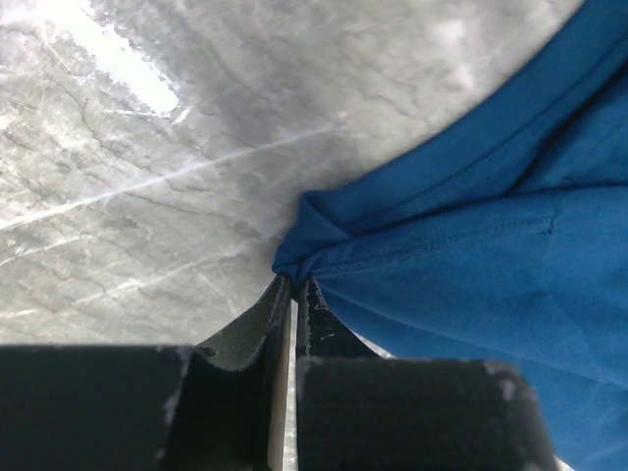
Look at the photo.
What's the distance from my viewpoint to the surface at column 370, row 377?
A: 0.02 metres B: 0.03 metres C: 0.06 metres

B

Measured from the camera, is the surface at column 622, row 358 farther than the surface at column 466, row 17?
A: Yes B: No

A

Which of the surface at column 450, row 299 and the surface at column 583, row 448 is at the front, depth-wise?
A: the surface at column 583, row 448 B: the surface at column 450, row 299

B

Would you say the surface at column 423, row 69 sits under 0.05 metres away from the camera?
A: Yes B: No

B

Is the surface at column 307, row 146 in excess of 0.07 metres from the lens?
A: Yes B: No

A

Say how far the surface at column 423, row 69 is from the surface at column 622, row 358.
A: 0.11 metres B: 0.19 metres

B

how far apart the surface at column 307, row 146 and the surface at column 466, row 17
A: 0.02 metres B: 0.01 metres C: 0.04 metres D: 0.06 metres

D

